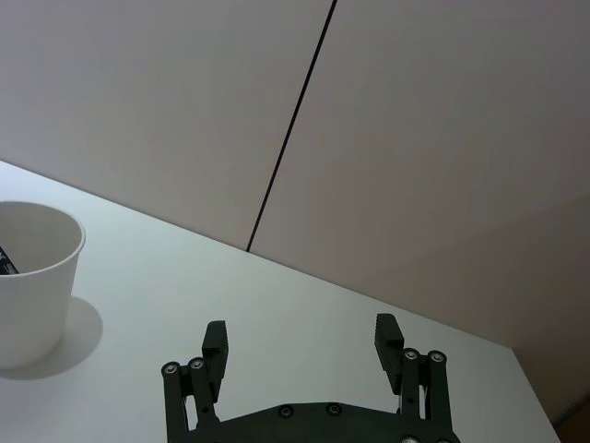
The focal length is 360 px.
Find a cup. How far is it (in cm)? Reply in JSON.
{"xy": [32, 278], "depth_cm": 23.9}
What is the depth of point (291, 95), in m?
0.421
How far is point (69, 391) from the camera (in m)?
0.294
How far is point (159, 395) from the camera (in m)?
0.319
